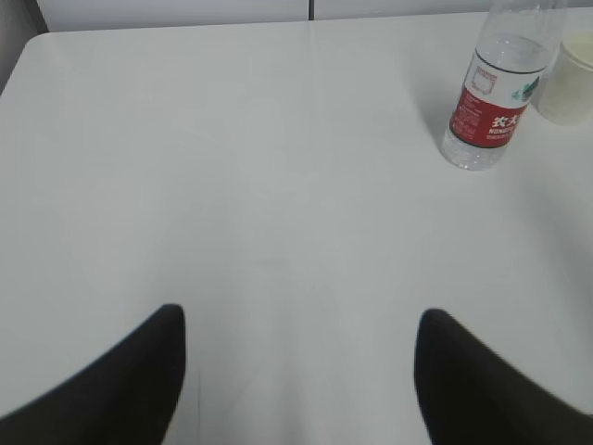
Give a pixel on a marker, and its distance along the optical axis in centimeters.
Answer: not in the image
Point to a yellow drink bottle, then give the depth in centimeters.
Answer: can't see any yellow drink bottle
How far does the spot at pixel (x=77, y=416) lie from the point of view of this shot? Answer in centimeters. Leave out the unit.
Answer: 7.1
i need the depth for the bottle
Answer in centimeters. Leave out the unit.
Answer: 39.4
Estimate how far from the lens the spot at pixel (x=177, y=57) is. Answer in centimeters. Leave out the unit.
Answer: 58.9
